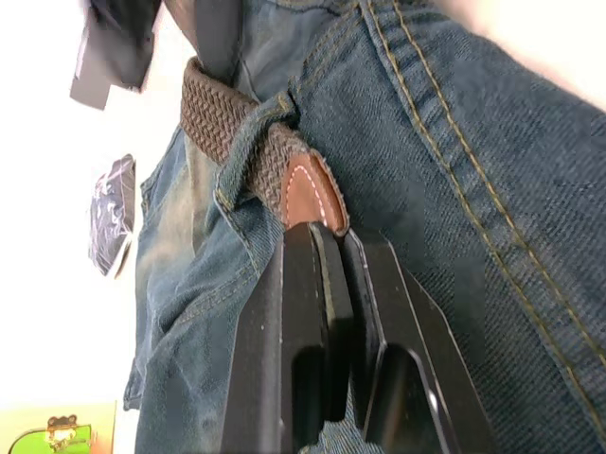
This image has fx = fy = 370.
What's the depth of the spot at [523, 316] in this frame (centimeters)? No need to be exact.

7 centimeters

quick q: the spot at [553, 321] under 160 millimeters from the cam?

yep

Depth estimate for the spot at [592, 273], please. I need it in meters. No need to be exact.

0.07 meters

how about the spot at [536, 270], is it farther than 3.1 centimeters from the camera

yep

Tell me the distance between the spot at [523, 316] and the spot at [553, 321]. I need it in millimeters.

5 millimeters

